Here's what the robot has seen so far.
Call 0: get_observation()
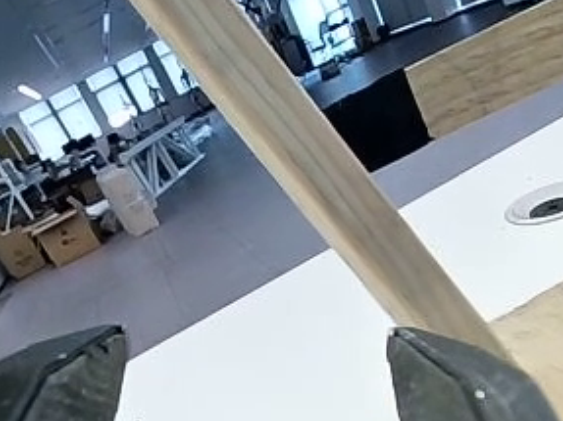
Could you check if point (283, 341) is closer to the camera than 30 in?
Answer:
Yes
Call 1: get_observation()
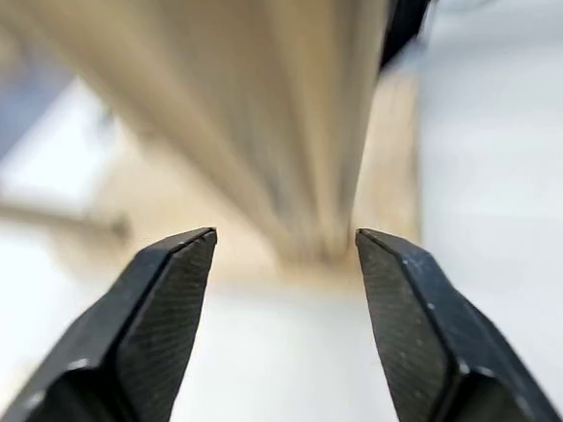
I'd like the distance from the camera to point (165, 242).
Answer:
About 3.1 in
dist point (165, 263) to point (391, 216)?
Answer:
About 4.4 in
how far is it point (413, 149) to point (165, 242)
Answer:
About 5.5 in
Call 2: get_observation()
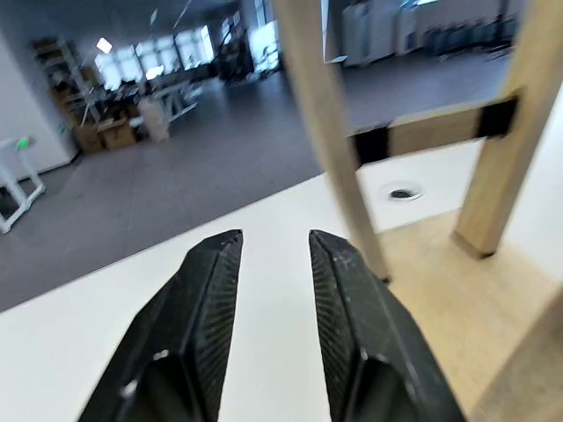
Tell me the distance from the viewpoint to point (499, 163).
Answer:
About 7.5 in
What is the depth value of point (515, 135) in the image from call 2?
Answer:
About 7.0 in
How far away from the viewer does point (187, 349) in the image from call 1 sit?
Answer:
About 3.0 in
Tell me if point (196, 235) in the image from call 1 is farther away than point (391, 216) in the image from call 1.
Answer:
No
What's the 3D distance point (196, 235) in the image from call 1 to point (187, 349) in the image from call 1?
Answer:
About 1.2 in
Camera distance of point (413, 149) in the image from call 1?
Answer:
About 6.4 in
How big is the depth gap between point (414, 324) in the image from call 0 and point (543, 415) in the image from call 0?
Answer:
About 4.6 in
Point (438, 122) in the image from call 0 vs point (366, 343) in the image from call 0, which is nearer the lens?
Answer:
Point (438, 122) in the image from call 0
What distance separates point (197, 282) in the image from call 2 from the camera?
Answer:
About 2.5 in
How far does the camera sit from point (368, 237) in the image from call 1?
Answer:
About 3.3 in
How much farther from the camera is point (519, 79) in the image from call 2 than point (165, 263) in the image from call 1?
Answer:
4.1 in
